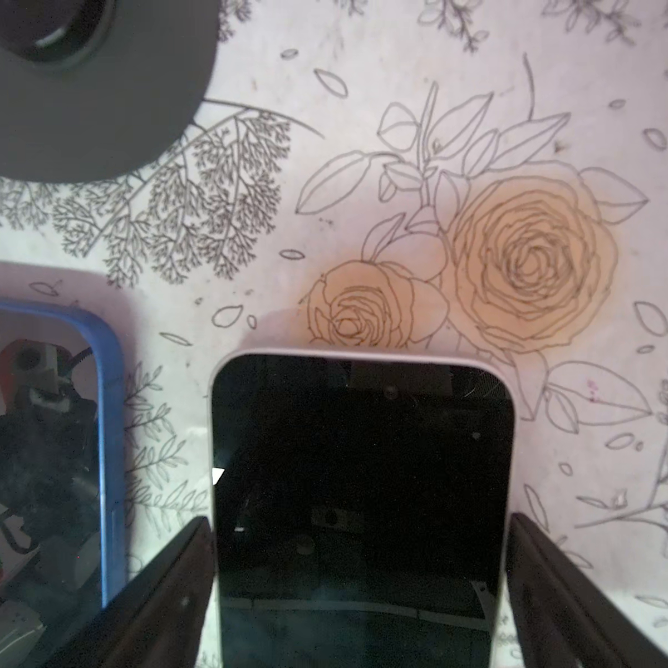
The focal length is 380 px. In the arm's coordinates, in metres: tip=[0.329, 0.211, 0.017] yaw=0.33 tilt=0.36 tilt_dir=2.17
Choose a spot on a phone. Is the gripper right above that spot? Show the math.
Phone: at (362, 446)
Where the gripper would land: (354, 539)
Offset right in the picture ≈ 0.002 m
Offset up in the picture ≈ 0.026 m
Picture right, in the arm's axes = (cos(yaw), sin(yaw)) = (cos(0.33), sin(0.33)) = (0.946, 0.324)
Picture up, in the arm's axes = (-sin(yaw), cos(yaw)) = (-0.324, 0.946)
Move = offset right × picture right + offset up × picture up = 0.002 × (0.946, 0.324) + 0.026 × (-0.324, 0.946) = (-0.007, 0.025) m
Target = tip + move = (0.329, 0.211) + (-0.007, 0.025) = (0.322, 0.236) m
Length of the move = √((-0.007)² + 0.025²) = 0.026 m
Lined up (within 0.02 m)? 0.026 ≥ 0.02, so no
